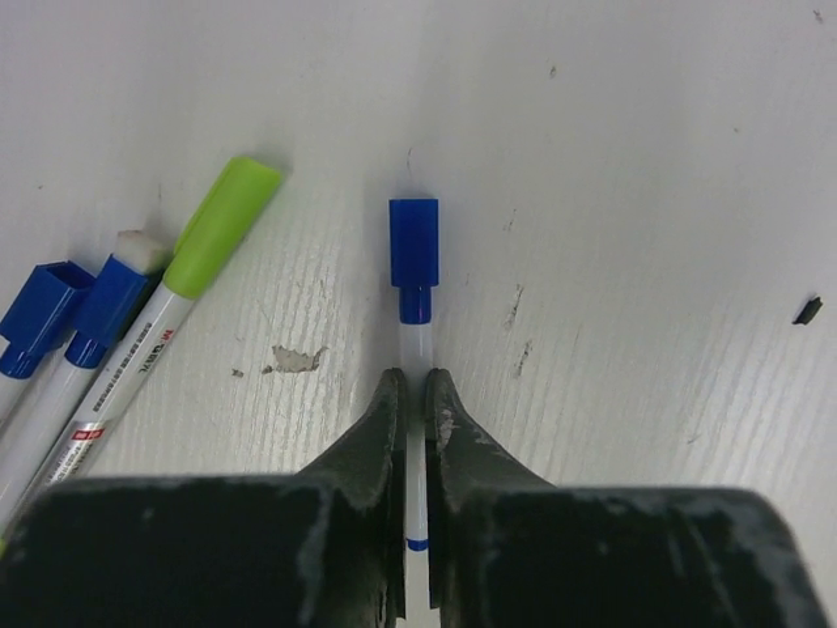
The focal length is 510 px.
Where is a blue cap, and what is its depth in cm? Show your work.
Pixel: (413, 216)
Edges: (413, 199), (416, 323)
Apparent span = √((416 - 413)² + (323 - 199)²) = 124 px
Physical span ≈ 3.3 cm
Depth = focal length × physical span / apparent span = 510 × 3.3 / 124 = 13.6 cm
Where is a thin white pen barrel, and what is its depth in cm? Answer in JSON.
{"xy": [66, 389], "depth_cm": 14.1}
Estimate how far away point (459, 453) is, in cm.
8.5
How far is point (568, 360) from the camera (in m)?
0.150
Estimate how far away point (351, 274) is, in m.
0.144
